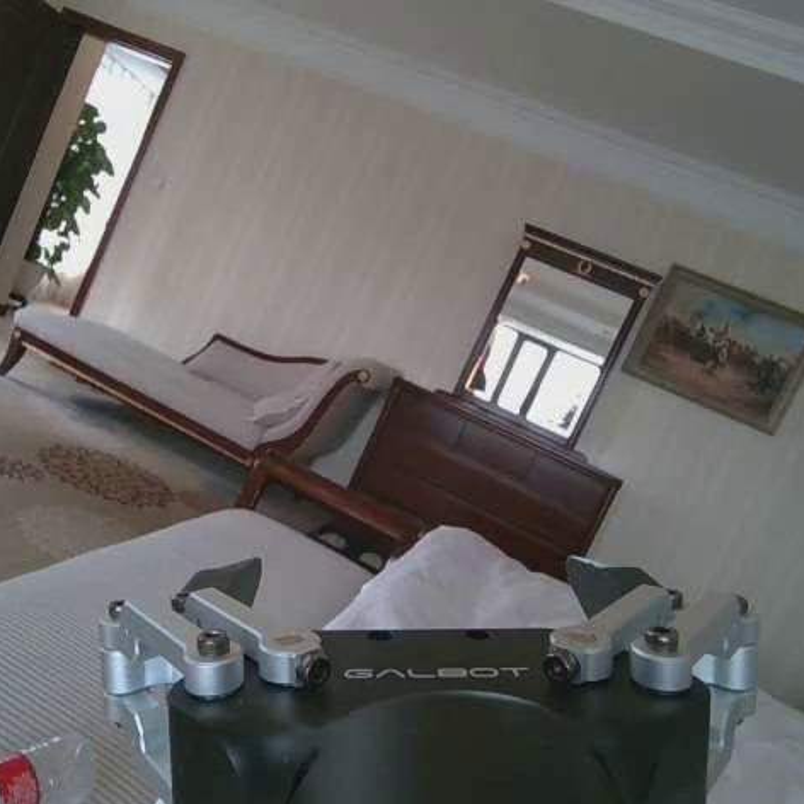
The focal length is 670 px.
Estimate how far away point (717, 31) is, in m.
2.481
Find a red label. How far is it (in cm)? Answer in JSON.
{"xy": [16, 786], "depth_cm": 55.4}
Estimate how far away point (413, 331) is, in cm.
376.1
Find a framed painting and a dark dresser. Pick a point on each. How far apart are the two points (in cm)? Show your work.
Framed painting: at (723, 341), depth ≈ 340.5 cm
Dark dresser: at (489, 479), depth ≈ 320.1 cm
Gap in the image plane ≈ 140.2 cm
Depth gap = 340.5 - 320.1 = 20.4 cm
Straight-line distance = sqrt(gap in the image plane^2 + depth gap^2) = sqrt(140.2^2 + 20.4^2) = 141.7 cm
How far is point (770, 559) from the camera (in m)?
3.362
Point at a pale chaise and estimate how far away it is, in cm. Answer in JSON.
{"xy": [183, 377], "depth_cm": 358.8}
